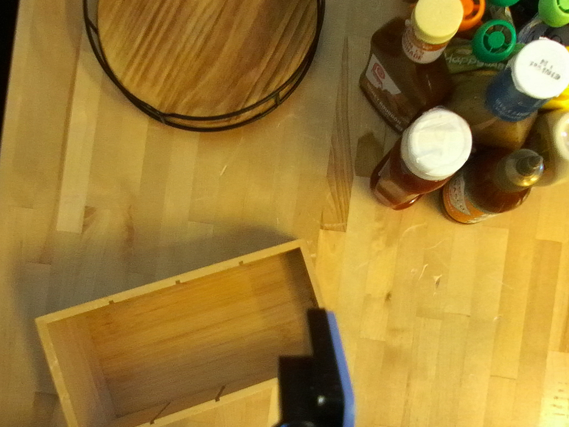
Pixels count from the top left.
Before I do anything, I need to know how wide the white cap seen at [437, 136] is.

2.3 in or so.

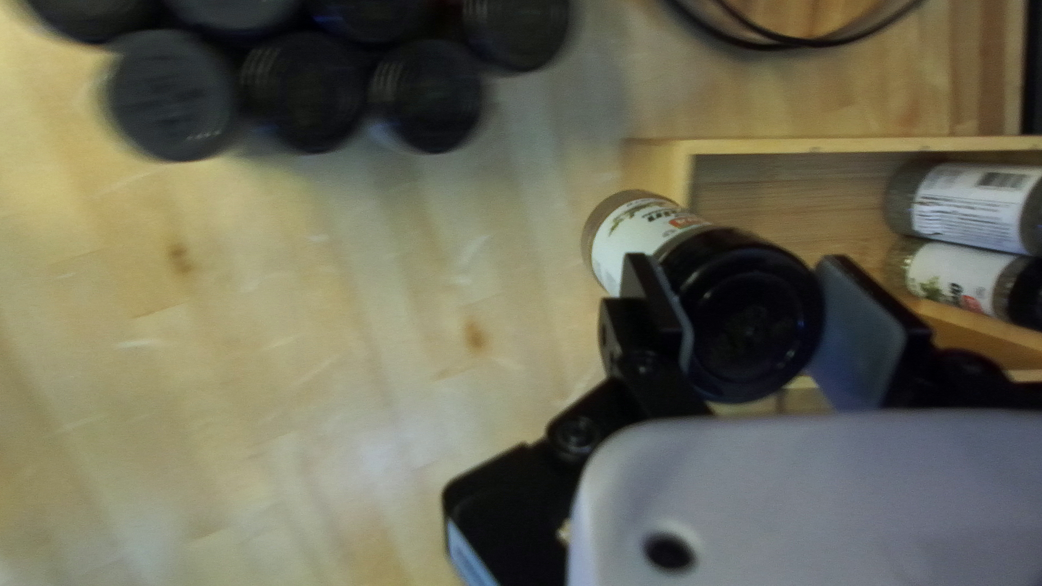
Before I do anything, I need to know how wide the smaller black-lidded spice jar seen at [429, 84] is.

1.7 in or so.

